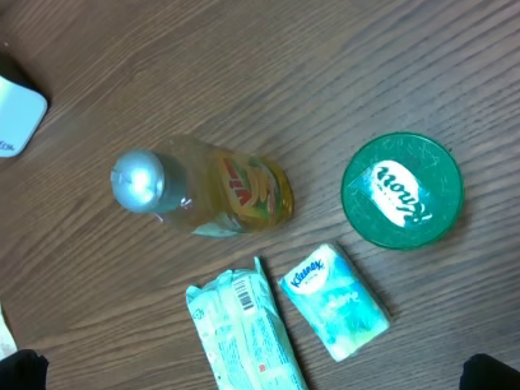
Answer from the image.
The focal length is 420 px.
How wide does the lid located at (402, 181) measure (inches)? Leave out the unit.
2.5
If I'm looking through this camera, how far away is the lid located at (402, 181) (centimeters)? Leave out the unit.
22.3
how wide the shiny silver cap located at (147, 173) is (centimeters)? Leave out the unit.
3.5
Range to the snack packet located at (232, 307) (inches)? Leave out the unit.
13.2
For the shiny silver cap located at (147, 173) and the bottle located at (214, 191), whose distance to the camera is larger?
bottle
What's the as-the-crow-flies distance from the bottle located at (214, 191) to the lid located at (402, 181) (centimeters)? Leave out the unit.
10.2
